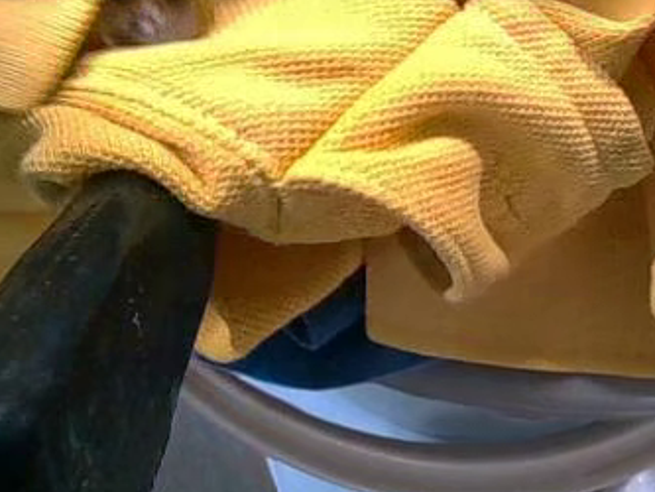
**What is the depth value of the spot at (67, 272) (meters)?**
Around 0.072 meters

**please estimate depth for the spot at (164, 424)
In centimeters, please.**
Around 8.5 centimeters

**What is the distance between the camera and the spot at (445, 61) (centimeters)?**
Around 8.3 centimeters

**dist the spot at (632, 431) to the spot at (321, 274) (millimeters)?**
Around 160 millimeters

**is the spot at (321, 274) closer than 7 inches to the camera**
Yes

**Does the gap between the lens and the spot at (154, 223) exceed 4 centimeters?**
Yes

